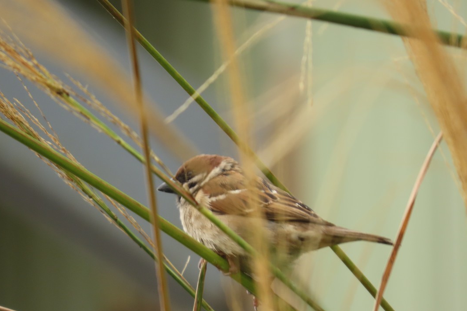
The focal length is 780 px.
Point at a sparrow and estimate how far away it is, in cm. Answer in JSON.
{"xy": [240, 212], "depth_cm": 43.2}
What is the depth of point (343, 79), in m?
0.253
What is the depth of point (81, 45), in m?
0.206
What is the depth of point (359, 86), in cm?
25.3
